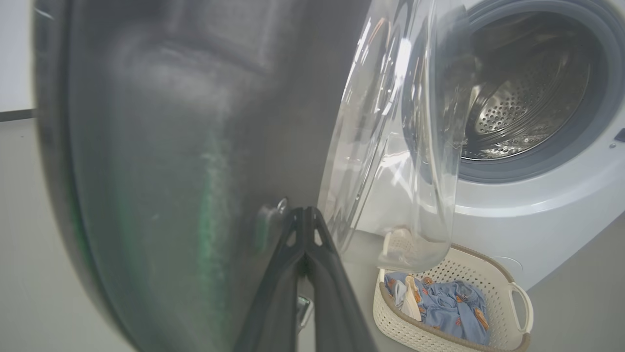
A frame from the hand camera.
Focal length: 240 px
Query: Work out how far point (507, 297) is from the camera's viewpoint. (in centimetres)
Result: 52.7 centimetres
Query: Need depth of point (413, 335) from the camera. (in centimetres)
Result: 46.7 centimetres
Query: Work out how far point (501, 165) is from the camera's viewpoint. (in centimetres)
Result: 46.0 centimetres
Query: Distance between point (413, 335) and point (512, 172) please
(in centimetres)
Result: 37.1 centimetres
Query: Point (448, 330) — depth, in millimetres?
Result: 470 millimetres
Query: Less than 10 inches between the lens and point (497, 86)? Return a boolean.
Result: false
